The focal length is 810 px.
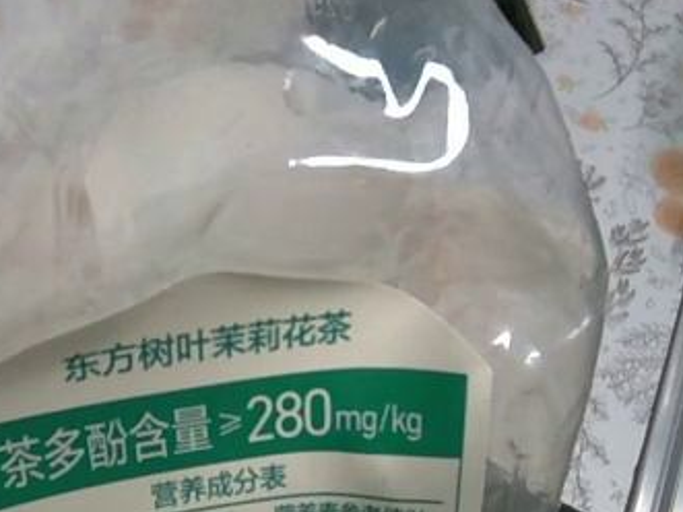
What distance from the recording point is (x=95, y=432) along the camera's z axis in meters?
0.06

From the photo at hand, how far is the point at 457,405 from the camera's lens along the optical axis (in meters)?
0.07

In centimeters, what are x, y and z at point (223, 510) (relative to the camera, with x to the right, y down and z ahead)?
(-1.0, 2.2, 6.6)

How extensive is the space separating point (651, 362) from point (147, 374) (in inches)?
18.69

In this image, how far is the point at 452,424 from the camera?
0.07 meters

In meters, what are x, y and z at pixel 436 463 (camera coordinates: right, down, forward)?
(0.008, 0.018, 0.069)

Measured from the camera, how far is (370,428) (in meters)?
0.07

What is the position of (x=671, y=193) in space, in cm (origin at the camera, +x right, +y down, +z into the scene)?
(21.7, -4.0, 56.8)

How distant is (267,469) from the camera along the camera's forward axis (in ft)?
0.22

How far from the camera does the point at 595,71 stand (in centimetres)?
62.7

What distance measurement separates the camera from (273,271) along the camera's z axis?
62 mm

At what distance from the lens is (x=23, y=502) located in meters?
0.06

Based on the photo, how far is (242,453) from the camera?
6.5 centimetres
